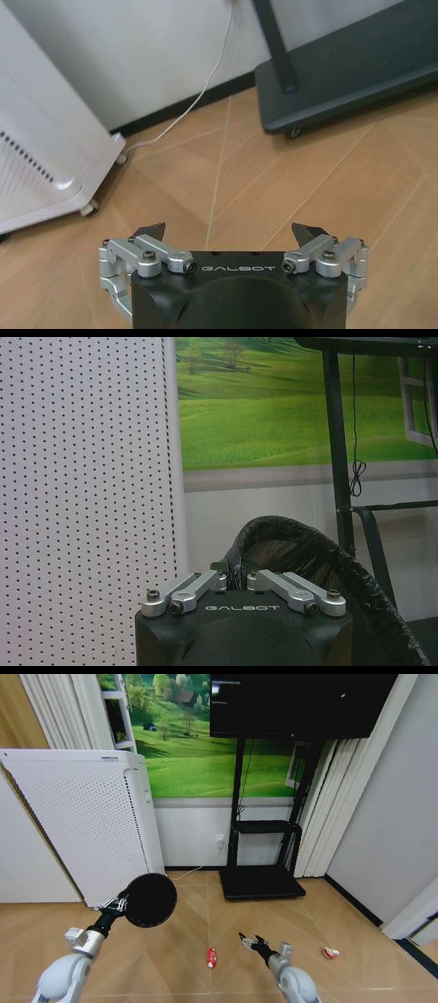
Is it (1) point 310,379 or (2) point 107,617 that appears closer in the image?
(2) point 107,617

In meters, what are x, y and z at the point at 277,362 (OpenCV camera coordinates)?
(0.246, -0.608, 1.142)

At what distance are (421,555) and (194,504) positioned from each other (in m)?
1.040

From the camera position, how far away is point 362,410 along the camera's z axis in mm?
1189

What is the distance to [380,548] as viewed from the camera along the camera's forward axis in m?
0.863

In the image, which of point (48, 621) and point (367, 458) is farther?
point (367, 458)

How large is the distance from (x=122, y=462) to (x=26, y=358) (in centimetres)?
25.5

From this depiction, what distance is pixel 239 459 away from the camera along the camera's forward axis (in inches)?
43.13

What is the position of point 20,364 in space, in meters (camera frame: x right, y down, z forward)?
(-0.366, -0.261, 0.495)

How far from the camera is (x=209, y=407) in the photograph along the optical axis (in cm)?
108.8

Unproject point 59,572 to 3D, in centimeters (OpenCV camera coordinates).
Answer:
(-29.0, 12.1, 48.5)

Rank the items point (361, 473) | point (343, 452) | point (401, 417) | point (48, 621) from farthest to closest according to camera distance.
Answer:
point (401, 417)
point (361, 473)
point (343, 452)
point (48, 621)

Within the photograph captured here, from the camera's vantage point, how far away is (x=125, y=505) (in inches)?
20.11

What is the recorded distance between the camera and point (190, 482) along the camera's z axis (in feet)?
3.481

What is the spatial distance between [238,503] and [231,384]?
0.488 meters

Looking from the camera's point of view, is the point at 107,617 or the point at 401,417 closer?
the point at 107,617

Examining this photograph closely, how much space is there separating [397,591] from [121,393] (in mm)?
1305

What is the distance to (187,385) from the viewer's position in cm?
107.9

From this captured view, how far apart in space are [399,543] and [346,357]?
0.852 m

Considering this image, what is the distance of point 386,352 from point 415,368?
0.378m

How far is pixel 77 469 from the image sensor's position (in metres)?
0.500

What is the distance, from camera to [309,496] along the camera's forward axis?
1133 mm

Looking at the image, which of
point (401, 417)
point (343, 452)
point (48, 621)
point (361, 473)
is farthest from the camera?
point (401, 417)
